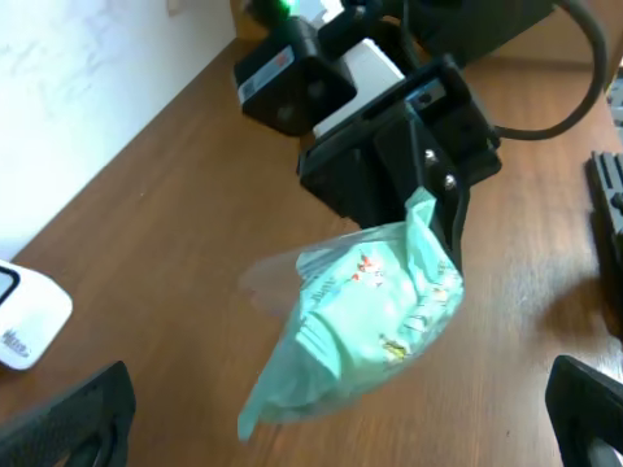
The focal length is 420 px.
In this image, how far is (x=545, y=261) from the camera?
1.605 ft

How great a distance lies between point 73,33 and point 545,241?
696 mm

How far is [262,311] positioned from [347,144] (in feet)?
1.009

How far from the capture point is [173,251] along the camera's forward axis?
557 millimetres

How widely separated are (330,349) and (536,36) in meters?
0.936

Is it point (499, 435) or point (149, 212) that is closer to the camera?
point (499, 435)

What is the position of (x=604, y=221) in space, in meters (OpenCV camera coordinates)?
(0.380, -0.016, 0.516)

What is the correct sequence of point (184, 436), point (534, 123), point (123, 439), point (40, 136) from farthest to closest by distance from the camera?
point (534, 123) → point (40, 136) → point (184, 436) → point (123, 439)

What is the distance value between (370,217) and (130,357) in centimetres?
36.6

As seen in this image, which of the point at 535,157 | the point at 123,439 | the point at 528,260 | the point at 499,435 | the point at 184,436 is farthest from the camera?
the point at 535,157

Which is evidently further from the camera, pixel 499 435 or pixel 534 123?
pixel 534 123

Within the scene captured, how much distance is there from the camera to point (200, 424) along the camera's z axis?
0.398m

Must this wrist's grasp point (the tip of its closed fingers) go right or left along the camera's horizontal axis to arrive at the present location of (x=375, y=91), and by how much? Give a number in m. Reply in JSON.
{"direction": "right", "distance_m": 0.027}

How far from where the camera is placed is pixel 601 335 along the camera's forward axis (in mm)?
417

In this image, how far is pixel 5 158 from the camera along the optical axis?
0.546 meters

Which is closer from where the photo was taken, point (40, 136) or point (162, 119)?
point (40, 136)

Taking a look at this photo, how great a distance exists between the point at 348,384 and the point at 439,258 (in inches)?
2.41

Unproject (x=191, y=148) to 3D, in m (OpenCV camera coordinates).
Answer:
(-0.198, -0.141, 0.715)

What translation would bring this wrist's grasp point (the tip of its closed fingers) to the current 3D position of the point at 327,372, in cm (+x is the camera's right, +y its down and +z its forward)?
(-0.1, 0.7, 2.9)

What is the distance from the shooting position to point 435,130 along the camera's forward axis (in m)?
0.219

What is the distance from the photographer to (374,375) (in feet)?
0.425

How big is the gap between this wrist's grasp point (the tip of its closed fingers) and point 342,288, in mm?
44

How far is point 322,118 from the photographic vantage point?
208 mm

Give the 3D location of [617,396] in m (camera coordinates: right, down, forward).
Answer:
(0.054, 0.029, 0.070)

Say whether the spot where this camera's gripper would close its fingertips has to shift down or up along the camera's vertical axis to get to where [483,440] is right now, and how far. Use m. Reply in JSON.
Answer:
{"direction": "down", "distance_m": 0.150}

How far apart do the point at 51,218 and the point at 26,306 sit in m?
0.213

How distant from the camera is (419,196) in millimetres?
179
